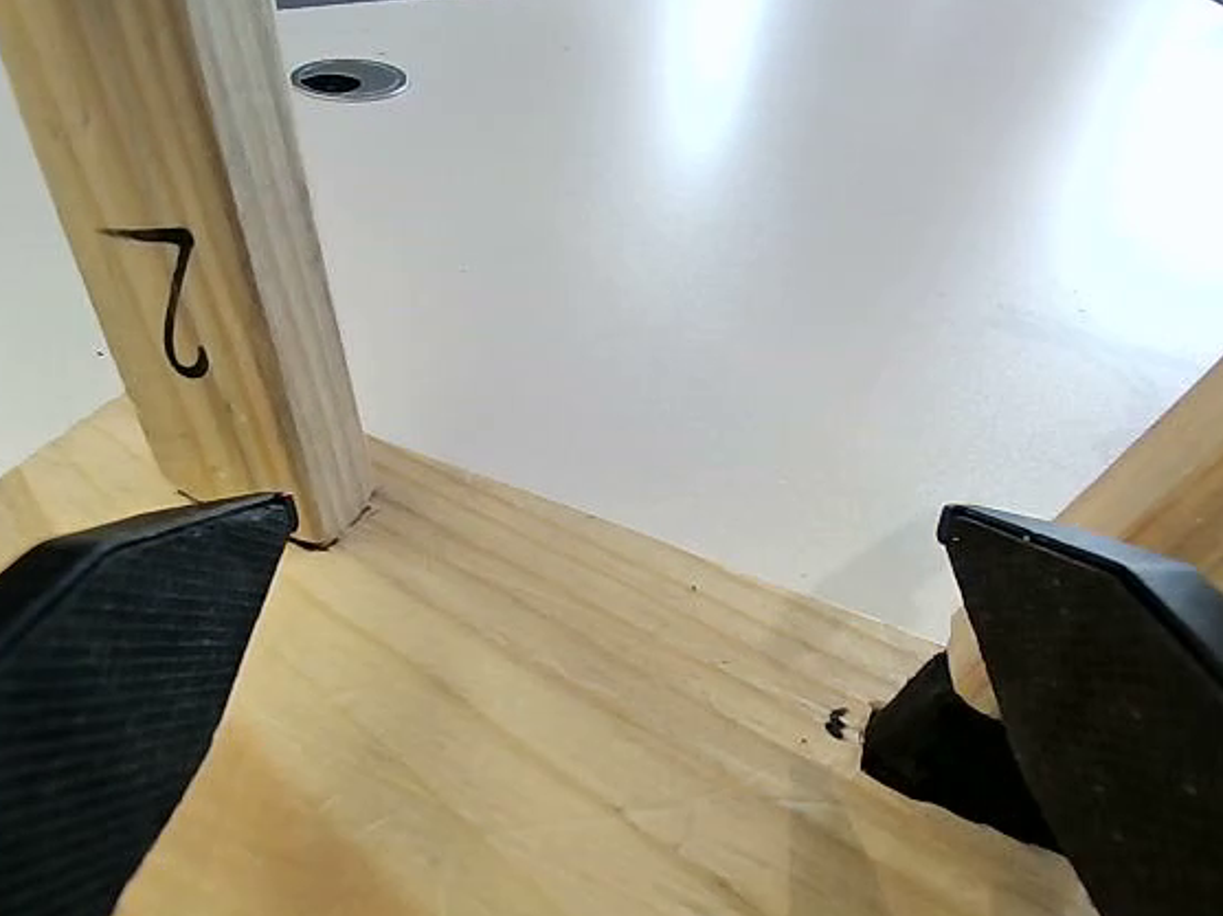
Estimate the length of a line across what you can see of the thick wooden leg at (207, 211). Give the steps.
True span ≈ 5.1 cm
Opposite edges: (75, 256), (304, 179)
Span in the image = √((304 − 75)² + (256 − 179)²) = 242 px
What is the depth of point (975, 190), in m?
0.349
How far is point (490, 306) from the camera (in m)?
0.246
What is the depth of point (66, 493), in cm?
16.0
